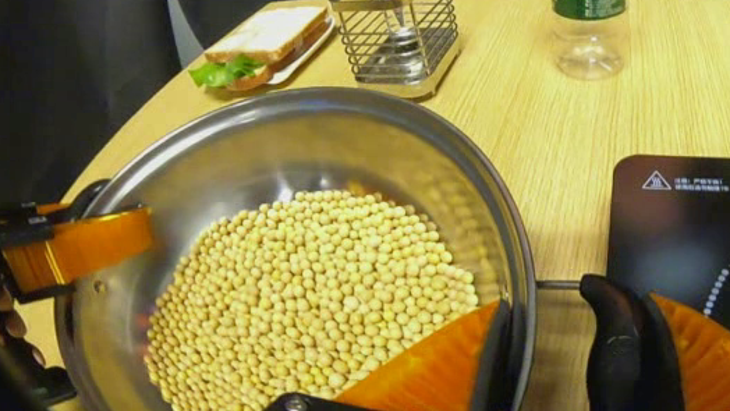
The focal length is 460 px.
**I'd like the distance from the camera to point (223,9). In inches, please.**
26.2 inches

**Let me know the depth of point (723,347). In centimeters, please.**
8.4 centimeters

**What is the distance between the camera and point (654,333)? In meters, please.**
0.101 meters

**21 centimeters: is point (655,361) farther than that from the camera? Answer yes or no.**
no

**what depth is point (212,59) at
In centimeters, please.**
49.7 centimeters

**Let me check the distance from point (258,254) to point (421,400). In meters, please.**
0.196 meters

